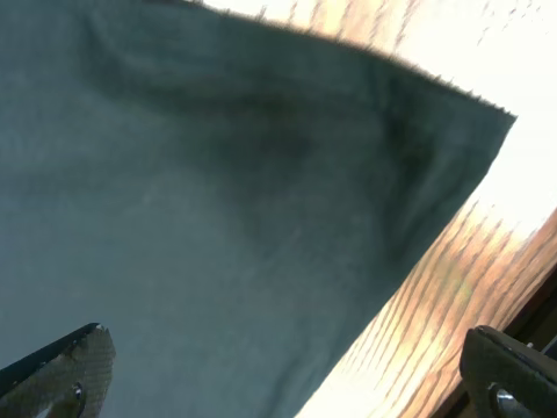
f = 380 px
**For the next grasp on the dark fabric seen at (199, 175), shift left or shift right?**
left

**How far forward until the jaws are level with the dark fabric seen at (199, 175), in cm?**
8.9 cm

